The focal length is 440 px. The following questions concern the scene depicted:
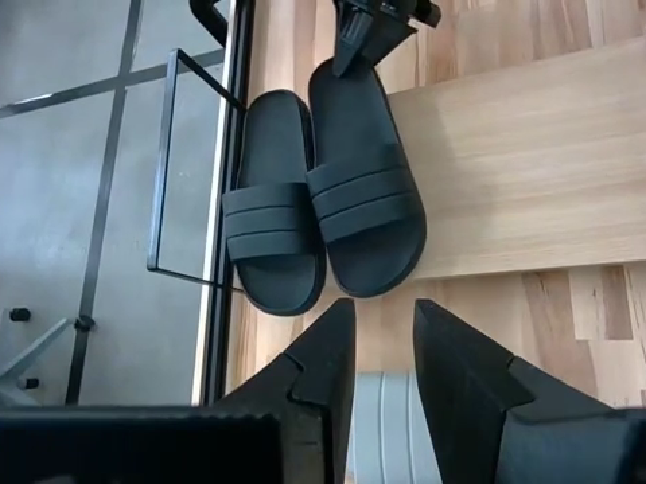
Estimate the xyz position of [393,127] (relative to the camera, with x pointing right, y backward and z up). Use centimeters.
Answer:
(6.8, -40.9, 10.9)

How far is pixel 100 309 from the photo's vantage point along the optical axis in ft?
6.298

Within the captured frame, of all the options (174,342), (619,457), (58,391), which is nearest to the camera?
(619,457)

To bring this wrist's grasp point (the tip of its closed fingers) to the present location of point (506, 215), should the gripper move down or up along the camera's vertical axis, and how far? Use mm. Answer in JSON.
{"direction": "up", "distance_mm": 43}

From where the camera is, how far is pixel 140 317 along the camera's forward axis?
1818 millimetres

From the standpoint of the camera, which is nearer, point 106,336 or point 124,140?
point 106,336

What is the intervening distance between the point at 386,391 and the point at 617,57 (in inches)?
14.29

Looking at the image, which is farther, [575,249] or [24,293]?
[24,293]

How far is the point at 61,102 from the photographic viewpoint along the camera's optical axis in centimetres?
237.5

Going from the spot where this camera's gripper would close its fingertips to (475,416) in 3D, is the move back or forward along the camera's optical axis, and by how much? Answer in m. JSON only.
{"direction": "back", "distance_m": 0.043}

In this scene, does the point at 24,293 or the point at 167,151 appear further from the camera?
the point at 24,293

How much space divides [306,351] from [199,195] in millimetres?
1829

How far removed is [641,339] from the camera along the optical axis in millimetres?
349

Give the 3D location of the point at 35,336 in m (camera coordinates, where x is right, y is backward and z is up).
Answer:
(-1.292, -2.036, -0.429)

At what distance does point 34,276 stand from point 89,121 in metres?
0.797

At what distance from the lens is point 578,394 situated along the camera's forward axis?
5.8 cm

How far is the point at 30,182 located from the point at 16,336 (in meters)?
0.786

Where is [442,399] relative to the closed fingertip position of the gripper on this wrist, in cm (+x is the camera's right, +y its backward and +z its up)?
(0.5, 2.8, -1.0)

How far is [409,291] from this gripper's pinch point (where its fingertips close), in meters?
0.345

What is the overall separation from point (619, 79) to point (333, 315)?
0.408 m

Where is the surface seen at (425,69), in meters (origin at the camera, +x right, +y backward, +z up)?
(0.121, -0.500, 0.201)

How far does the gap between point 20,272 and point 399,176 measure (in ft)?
7.803

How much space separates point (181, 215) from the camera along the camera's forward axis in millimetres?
1839

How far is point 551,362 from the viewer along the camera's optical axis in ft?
1.226

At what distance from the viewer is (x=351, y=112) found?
43.3 centimetres

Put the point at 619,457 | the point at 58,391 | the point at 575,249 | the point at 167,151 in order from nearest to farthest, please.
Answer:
the point at 619,457 < the point at 575,249 < the point at 167,151 < the point at 58,391

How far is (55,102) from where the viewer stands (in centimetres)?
239.8
